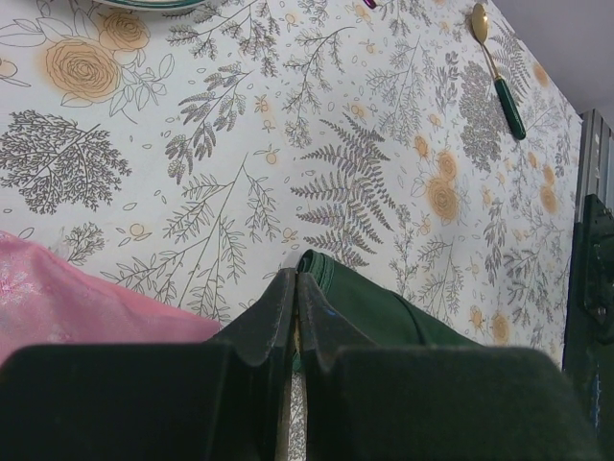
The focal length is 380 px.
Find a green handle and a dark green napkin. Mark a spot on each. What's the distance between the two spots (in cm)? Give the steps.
Green handle: pixel (510, 110), depth ≈ 47.1 cm
Dark green napkin: pixel (390, 321), depth ≈ 26.9 cm
Difference in the image plane ≈ 29.7 cm
Depth difference = 47.1 - 26.9 = 20.2 cm
Total distance = √(difference in the image plane² + depth difference²) = √(29.7² + 20.2²) = 35.9 cm
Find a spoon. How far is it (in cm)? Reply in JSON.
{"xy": [478, 16], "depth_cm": 47.2}
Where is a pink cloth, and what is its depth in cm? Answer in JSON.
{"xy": [52, 303], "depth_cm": 17.4}
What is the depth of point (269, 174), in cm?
27.0
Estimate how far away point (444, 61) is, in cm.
42.9
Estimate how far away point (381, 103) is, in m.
0.353
